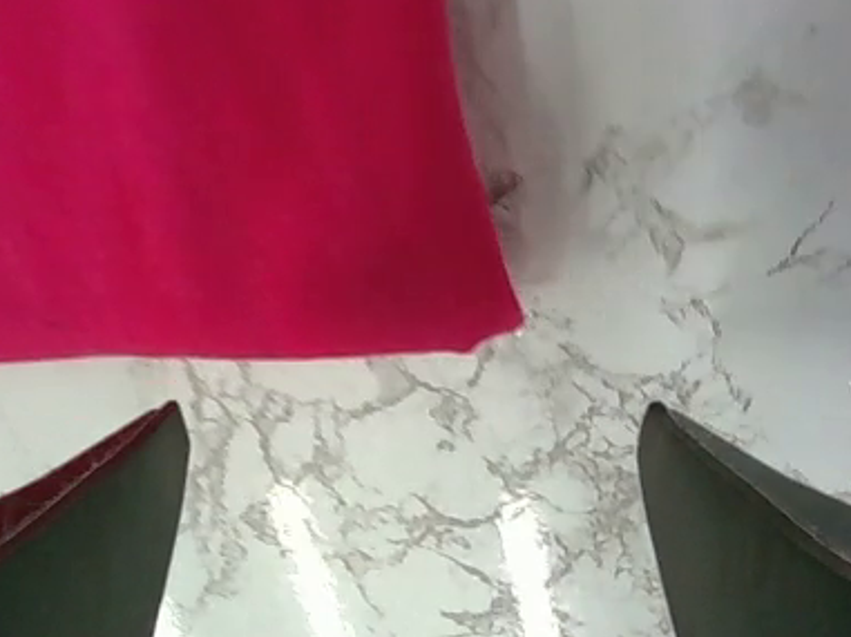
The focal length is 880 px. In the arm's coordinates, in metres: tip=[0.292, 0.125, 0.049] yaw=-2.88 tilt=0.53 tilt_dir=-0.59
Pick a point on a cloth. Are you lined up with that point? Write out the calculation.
Cloth: at (81, 52)
Where the gripper would land: (455, 367)
Gap right in the image: about -0.075 m
Gap up in the image: about 0.055 m
Image right, in the arm's axes = (cos(yaw), sin(yaw)) = (cos(-2.88), sin(-2.88)) = (-0.966, -0.259)
Image up, in the arm's axes = (-sin(yaw), cos(yaw)) = (0.259, -0.966)
Move = gap right * image right + gap up * image up = -0.075 * (-0.966, -0.259) + 0.055 * (0.259, -0.966) = (0.087, -0.034) m
New position = tip + move = (0.292, 0.125) + (0.087, -0.034) = (0.379, 0.091) m
Length of the move = sqrt(0.087^2 + (-0.034)^2) = 0.093 m
Lined up (within 0.02 m)? 0.093 >= 0.02, so no
